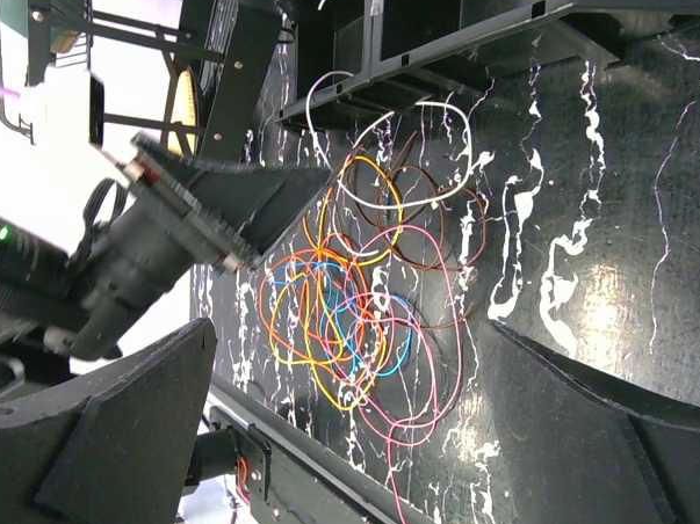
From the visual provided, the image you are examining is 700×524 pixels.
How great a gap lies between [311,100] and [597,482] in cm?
34.4

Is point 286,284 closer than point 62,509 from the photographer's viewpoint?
No

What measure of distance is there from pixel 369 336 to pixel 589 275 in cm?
21.2

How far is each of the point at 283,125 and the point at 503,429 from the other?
13.84 inches

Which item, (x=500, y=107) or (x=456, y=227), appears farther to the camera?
(x=456, y=227)

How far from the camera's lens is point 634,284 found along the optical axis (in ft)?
0.816

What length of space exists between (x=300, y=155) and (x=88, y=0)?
0.945ft

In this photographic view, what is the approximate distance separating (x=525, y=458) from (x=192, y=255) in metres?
0.233

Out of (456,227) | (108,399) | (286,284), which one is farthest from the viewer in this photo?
(286,284)

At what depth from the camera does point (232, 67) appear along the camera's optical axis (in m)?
0.501

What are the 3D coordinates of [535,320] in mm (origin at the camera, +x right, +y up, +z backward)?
(122, -38, -296)

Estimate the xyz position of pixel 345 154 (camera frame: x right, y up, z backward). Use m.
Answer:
(-0.005, 0.109, -0.462)

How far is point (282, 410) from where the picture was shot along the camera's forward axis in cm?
56.6

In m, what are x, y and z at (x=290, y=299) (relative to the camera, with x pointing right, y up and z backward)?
(-0.071, -0.045, -0.548)

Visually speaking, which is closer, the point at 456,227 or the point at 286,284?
the point at 456,227

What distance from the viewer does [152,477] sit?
0.100 m

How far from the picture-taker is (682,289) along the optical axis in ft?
0.757

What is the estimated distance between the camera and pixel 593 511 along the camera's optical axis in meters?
0.077

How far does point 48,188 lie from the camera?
2.499ft

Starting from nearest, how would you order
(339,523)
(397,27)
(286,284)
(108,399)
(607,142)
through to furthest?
1. (108,399)
2. (607,142)
3. (397,27)
4. (339,523)
5. (286,284)

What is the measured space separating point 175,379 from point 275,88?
21.14 inches

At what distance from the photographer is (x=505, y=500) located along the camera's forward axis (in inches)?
12.28

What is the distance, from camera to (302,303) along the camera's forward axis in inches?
20.76
